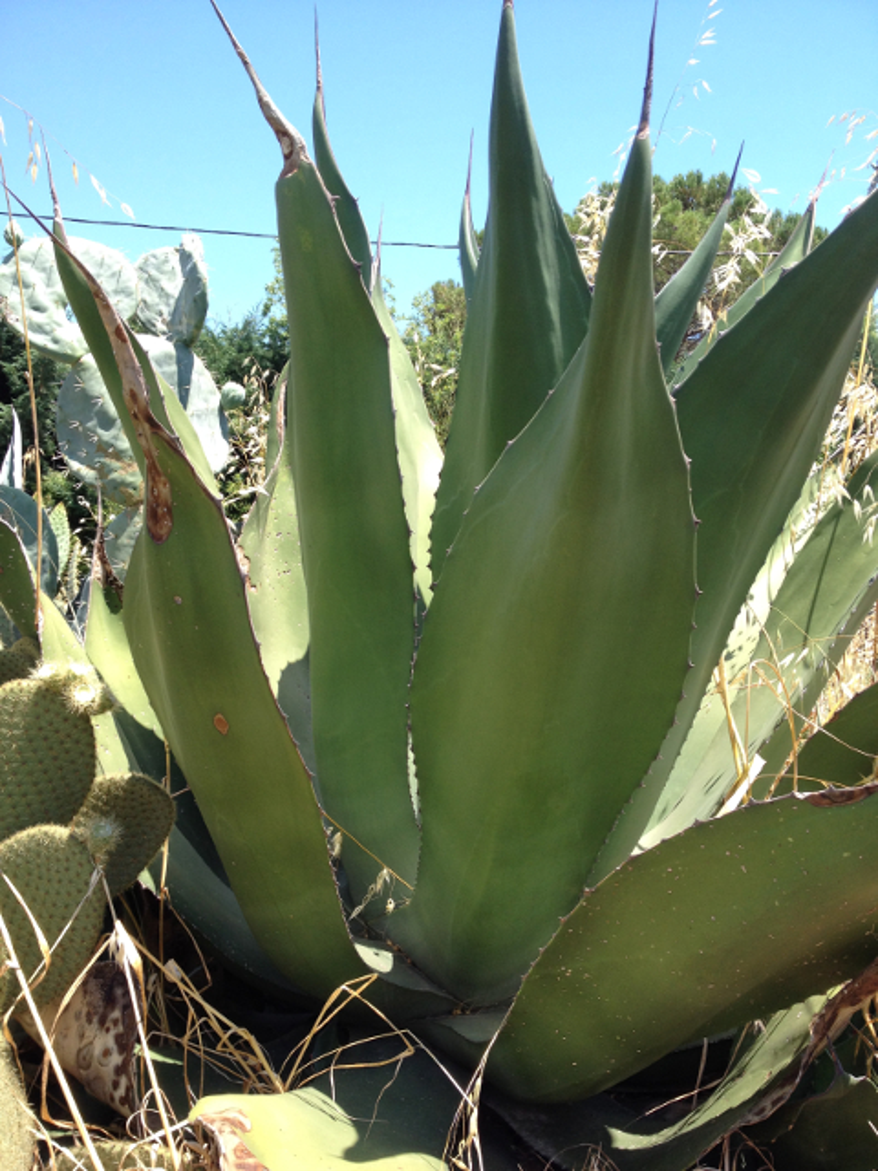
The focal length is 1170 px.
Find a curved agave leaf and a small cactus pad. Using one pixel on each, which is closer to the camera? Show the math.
Curved agave leaf: pixel (556, 641), depth ≈ 114.6 cm
Small cactus pad: pixel (125, 824), depth ≈ 129.3 cm
Depths: 114.6 < 129.3
Answer: curved agave leaf
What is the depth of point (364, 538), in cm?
134.7
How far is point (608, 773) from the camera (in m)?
1.196
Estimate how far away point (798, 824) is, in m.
1.030
